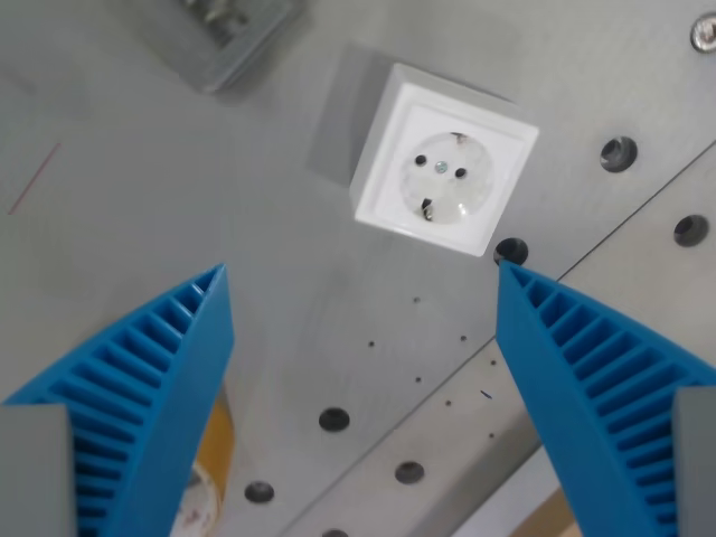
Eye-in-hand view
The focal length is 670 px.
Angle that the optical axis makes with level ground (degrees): 65 deg
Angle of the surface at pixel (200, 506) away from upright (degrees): 54 deg
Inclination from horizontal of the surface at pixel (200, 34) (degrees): 10 deg
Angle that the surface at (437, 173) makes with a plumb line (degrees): 89 deg
